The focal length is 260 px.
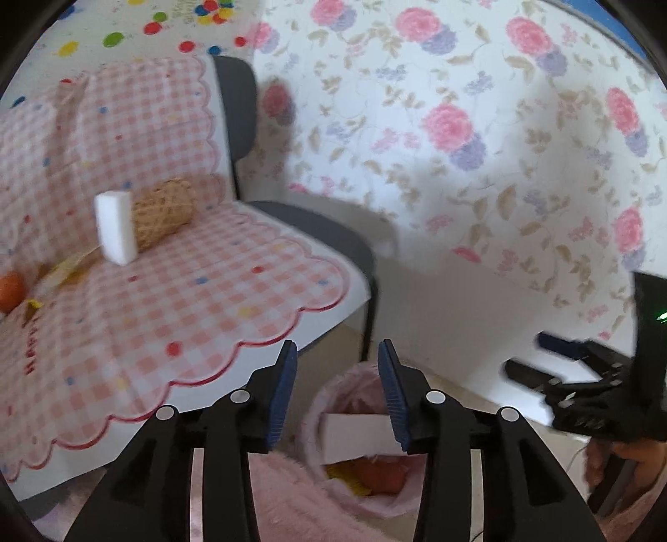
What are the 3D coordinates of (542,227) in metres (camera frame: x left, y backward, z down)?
(-0.441, -0.407, -0.122)

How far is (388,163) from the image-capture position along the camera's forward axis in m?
0.54

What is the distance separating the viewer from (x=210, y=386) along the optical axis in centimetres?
19.2

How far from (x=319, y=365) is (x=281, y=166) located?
0.61 metres

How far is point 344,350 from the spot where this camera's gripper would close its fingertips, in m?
0.70

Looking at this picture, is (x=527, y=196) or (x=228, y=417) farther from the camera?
(x=527, y=196)

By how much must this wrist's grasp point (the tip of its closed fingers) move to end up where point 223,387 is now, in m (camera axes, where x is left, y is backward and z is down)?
(0.098, -0.066, 0.056)

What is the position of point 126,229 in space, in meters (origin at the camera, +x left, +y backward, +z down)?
(0.287, -0.261, -0.075)

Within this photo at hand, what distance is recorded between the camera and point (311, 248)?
355 millimetres

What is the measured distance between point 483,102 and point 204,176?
0.59 metres

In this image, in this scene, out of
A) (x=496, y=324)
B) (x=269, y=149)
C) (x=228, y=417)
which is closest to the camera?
(x=228, y=417)

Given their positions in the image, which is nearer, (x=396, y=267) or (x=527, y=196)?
(x=527, y=196)

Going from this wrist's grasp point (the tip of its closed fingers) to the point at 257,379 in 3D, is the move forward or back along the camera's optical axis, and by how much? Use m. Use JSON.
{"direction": "back", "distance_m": 0.045}

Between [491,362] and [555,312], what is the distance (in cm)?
24.5

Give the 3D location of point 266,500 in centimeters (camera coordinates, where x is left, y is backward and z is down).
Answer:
(5.3, -14.1, 16.7)

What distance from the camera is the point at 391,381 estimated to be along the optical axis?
0.295 feet

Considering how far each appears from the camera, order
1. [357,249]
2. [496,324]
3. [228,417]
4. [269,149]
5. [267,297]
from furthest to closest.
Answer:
1. [269,149]
2. [496,324]
3. [357,249]
4. [267,297]
5. [228,417]

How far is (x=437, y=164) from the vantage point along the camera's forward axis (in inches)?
18.93

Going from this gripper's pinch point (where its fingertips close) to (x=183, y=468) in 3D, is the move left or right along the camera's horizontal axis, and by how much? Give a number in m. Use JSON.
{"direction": "left", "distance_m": 0.044}

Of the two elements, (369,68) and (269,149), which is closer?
(369,68)

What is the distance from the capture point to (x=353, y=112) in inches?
20.38

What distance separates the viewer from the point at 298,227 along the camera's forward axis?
1.319 ft

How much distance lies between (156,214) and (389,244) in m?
0.53

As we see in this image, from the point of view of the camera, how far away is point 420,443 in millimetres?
62

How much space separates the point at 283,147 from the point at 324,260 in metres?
0.52

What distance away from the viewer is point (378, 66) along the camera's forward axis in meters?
0.42

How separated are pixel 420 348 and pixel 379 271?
0.28 meters
